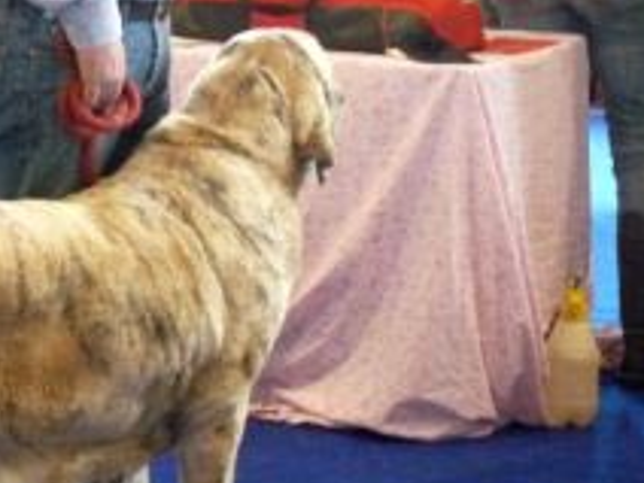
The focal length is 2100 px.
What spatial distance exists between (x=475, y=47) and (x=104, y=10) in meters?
1.24

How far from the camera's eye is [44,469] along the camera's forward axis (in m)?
3.07

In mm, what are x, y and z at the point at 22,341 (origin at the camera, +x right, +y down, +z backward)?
(-420, 142, -2943)

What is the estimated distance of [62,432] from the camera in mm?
3046

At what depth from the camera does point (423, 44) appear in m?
4.07

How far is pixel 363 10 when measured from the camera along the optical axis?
4070mm

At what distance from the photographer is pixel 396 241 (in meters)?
4.08

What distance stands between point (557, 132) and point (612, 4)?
0.93 feet

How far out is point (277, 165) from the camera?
11.2 feet

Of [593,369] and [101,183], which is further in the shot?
[593,369]

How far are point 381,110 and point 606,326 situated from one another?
1.01 metres

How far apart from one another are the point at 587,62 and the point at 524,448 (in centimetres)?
84

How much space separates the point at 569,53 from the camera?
170 inches

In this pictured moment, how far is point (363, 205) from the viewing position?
4.09 m

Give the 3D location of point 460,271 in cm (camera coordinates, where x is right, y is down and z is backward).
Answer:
(26, 6, -404)

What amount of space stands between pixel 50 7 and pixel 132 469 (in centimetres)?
74

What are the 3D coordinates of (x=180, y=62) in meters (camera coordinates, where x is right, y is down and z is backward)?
(-0.28, -0.35, -4.14)

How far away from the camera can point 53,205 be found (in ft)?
10.1

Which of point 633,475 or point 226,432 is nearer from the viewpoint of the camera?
point 226,432

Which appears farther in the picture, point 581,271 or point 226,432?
point 581,271

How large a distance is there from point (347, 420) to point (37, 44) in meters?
1.28
